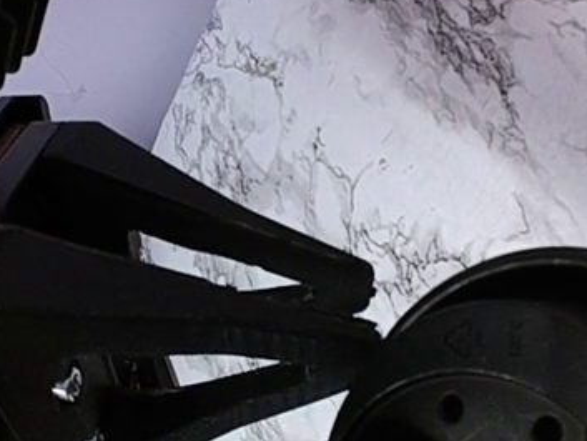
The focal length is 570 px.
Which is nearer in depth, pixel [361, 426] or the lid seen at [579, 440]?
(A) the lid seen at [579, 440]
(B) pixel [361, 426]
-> A
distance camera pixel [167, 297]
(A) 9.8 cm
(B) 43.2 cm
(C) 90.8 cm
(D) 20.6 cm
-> A
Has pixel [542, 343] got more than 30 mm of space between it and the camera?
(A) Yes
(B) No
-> A
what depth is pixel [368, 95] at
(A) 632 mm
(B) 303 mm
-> B
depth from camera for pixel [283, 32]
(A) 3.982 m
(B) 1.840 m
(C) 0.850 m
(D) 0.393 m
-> D
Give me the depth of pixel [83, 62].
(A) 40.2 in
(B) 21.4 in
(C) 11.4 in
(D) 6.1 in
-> B
